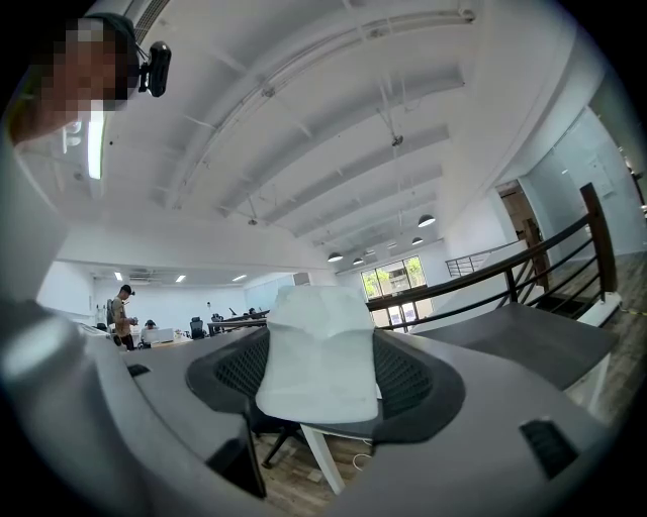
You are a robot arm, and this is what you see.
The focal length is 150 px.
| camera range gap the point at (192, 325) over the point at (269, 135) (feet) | 6.7 |
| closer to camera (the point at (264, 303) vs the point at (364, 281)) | point at (264, 303) |
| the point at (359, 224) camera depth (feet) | 20.3 |
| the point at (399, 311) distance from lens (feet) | 26.9 |
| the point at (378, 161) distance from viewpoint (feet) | 10.5 |
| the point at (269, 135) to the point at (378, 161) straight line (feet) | 8.2 |
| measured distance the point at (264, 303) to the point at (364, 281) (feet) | 16.2 |
